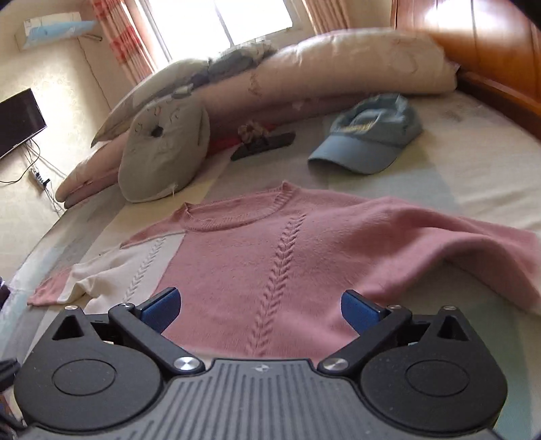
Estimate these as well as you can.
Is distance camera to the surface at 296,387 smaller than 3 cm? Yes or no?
no
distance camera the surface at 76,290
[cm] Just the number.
37.4
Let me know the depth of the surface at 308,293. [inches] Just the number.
8.8
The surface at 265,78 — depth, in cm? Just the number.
58.7
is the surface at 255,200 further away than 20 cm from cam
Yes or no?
yes
